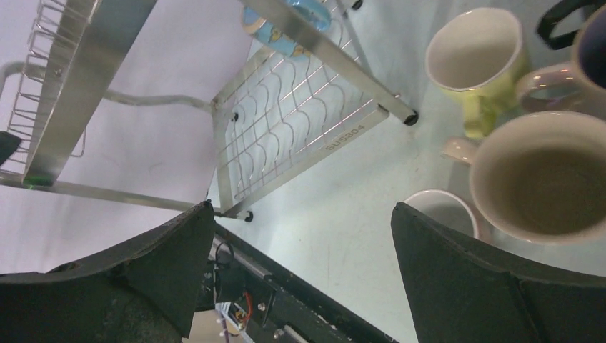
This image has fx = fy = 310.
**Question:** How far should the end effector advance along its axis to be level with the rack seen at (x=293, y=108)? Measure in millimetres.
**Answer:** 350 millimetres

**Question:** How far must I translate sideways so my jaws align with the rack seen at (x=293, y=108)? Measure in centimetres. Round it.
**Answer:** left 2 centimetres

